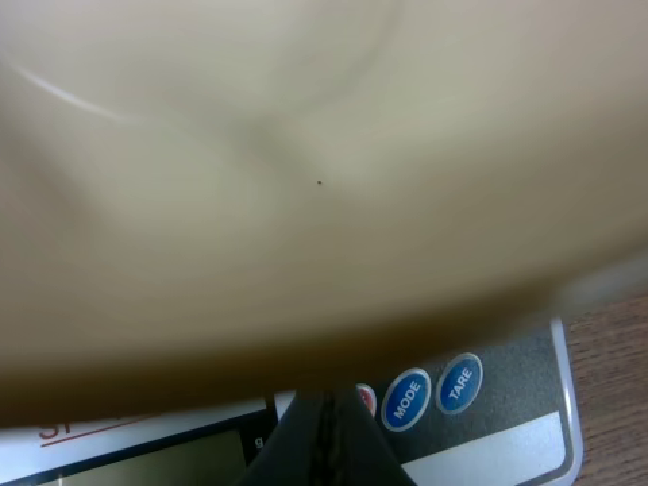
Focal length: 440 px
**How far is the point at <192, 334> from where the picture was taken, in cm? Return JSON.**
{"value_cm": 10.2}

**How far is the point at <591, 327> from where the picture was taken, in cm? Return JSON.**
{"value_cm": 14.1}

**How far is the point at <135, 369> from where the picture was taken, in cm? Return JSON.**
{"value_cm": 9.8}

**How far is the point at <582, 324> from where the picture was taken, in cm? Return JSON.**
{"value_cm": 14.1}

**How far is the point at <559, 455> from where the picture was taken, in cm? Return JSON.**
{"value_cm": 11.2}

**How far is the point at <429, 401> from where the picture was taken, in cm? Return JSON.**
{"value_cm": 10.4}

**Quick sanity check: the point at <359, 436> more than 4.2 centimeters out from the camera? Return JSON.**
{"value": true}

